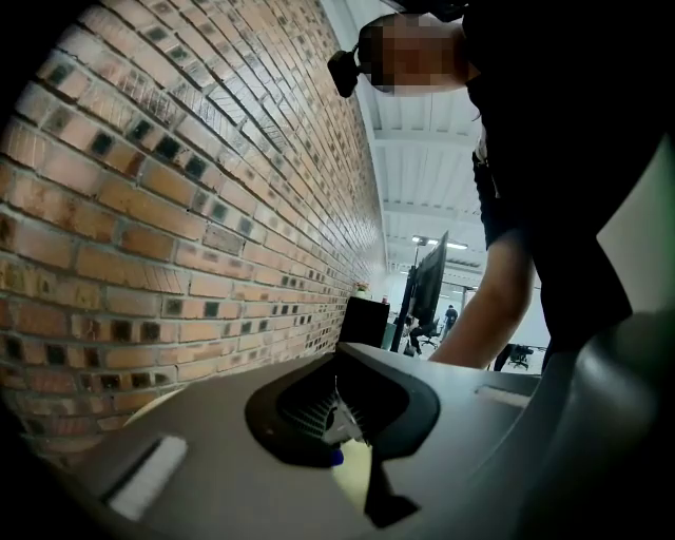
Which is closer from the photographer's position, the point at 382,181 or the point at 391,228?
the point at 382,181

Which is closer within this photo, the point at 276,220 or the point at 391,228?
the point at 276,220

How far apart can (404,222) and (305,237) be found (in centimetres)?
330.6

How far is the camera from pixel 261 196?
0.432 meters

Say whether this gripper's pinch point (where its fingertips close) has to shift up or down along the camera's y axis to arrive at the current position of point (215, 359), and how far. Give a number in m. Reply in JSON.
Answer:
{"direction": "down", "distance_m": 0.212}

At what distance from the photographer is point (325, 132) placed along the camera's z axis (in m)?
0.639

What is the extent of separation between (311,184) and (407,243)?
4.243m

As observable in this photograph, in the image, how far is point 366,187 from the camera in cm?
146.3

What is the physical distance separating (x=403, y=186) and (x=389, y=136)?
41.34 inches

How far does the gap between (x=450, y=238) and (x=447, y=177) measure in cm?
210.9

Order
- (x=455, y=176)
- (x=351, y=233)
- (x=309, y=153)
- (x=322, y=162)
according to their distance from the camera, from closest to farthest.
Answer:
(x=309, y=153), (x=322, y=162), (x=351, y=233), (x=455, y=176)

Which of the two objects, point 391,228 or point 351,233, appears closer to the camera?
point 351,233

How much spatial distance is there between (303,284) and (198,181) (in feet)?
1.904

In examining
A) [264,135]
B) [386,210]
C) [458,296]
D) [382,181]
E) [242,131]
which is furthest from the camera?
[458,296]

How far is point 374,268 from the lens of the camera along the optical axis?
2.931 m

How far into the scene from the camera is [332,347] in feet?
4.705

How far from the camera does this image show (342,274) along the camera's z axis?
50.16 inches

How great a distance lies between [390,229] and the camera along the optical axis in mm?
3952

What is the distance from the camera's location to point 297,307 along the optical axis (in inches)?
29.32

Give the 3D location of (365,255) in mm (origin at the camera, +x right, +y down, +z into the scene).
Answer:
(339, -152, 1943)

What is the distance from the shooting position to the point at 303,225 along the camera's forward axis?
66.5 centimetres

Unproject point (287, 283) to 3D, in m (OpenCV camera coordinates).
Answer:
(-0.210, 0.063, 0.641)

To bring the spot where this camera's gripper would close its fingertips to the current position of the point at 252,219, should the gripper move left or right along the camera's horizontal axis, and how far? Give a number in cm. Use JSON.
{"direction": "left", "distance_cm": 25.9}

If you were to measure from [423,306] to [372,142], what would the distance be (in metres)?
1.689

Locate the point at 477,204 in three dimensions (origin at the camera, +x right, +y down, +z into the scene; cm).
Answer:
(236.9, -109.2, 209.3)

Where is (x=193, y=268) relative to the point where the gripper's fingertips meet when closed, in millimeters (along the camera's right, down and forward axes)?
(-338, -53, 181)

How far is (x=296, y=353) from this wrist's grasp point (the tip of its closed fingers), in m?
0.851
